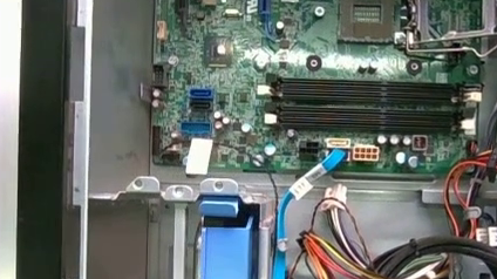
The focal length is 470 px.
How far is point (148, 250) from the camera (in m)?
0.359
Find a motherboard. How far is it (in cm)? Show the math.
Pixel: (318, 31)
Edges: (155, 42), (492, 42)
Size in pixels = 492 - 155 = 337 px
Actual size ≈ 24.5 cm
Distance from the camera = focal length × actual size / size in pixels = 470 × 24.5 / 337 = 34.2 cm
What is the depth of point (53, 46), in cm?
18.9
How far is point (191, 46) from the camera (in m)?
0.344
